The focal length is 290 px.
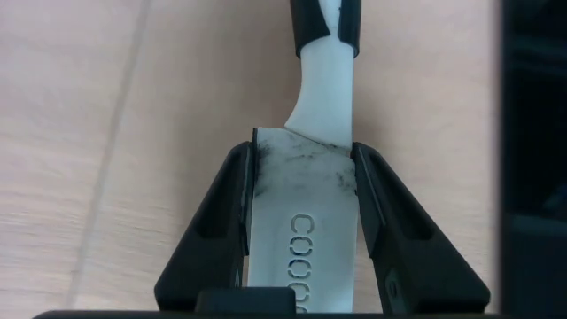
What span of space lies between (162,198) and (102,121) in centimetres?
5.6

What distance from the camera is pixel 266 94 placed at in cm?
17.2

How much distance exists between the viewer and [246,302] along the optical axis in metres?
0.061

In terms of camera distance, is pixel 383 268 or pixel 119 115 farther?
pixel 119 115

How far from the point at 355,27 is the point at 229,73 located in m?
0.079

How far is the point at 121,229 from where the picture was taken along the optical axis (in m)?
0.152

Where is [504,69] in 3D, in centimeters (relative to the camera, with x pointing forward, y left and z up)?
(18.6, -14.4, 5.8)

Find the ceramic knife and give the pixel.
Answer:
(306, 205)

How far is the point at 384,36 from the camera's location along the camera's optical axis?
0.607 ft

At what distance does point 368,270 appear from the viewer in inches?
6.02

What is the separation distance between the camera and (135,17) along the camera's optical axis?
17.5 centimetres

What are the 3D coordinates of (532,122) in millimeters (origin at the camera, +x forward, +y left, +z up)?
(181, -157, 22)

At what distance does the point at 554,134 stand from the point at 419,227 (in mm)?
163

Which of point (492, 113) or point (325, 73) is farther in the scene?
point (492, 113)

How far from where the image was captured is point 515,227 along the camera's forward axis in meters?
0.168

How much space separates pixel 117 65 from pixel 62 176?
0.070 metres

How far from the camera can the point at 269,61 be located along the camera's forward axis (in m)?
0.176

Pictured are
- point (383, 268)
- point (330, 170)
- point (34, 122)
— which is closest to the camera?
point (383, 268)
